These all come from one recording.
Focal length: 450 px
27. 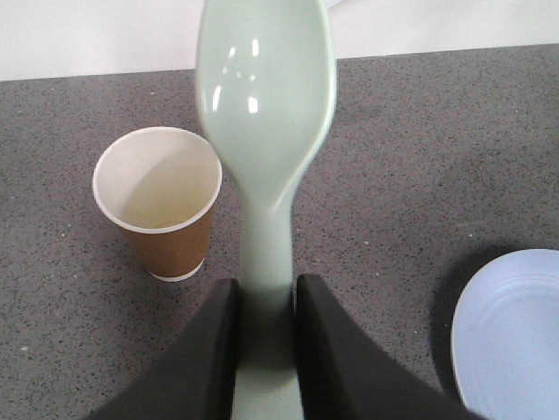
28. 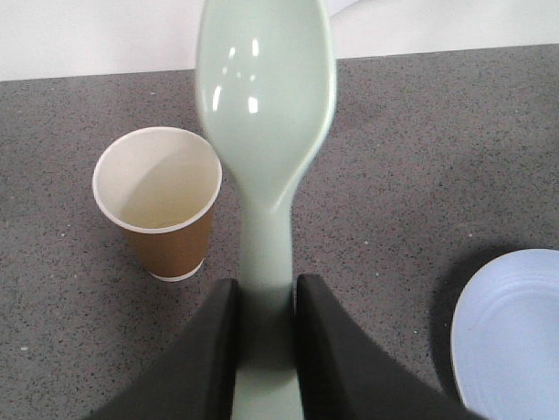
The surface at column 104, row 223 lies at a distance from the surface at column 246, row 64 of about 34.1 cm.
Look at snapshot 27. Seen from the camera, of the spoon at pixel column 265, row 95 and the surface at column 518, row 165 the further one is the surface at column 518, row 165.
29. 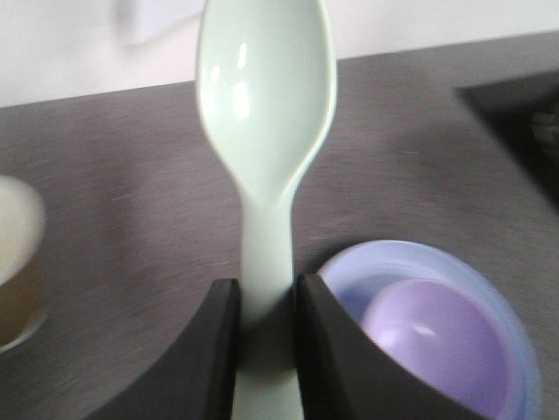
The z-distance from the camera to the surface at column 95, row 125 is 49.8 cm.
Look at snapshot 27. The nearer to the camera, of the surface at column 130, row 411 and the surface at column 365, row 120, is the surface at column 130, row 411.
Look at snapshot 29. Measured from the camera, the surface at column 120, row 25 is 46.2 cm away.
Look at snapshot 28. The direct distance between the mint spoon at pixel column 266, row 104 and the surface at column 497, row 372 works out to 36.4 cm.
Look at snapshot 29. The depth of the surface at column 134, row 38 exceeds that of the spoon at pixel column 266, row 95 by 36.4 cm.
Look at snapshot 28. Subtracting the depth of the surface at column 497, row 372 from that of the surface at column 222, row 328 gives -30.2 cm.
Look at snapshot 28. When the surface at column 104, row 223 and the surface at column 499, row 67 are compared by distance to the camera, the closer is the surface at column 104, row 223.
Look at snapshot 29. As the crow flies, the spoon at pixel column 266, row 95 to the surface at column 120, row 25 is 41.2 cm.
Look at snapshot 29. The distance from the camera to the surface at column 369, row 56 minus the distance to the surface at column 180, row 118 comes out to 15.8 cm.
